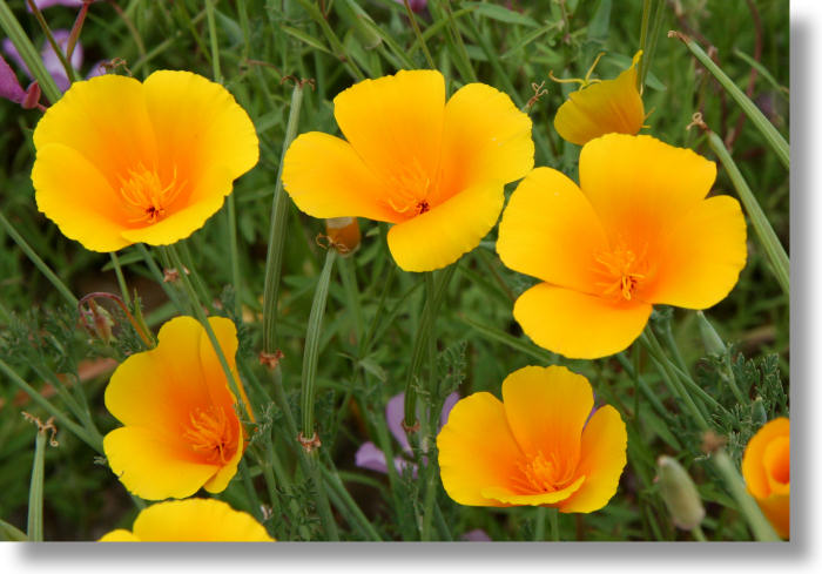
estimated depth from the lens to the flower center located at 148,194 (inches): 14.6
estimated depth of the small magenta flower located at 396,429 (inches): 17.8
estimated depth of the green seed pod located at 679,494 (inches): 12.8
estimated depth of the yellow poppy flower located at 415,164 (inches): 14.7
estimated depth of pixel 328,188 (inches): 14.3
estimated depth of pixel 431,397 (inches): 15.3
